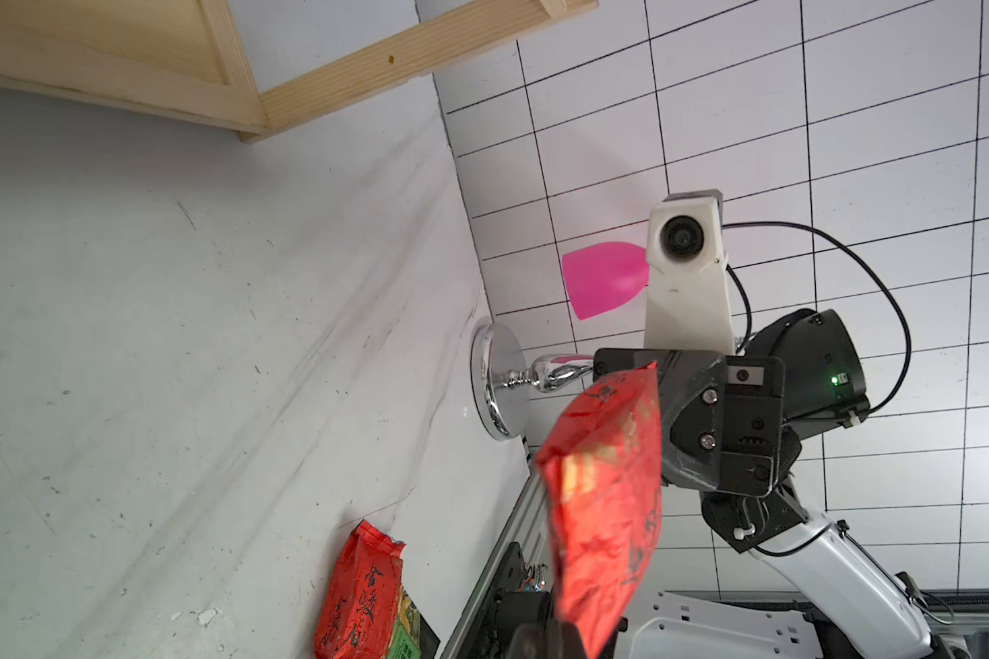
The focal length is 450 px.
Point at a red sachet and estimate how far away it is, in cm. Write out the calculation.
Pixel: (359, 612)
Opposite edges: (325, 597), (396, 617)
Apparent size = sqrt((396 - 325)**2 + (617 - 597)**2) = 74 px
Real size ~ 5.3 cm
Depth = focal length * real size / apparent size = 450 * 5.3 / 74 = 32.2 cm
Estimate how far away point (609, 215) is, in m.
0.622
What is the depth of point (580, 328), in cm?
67.9
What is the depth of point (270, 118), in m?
0.278
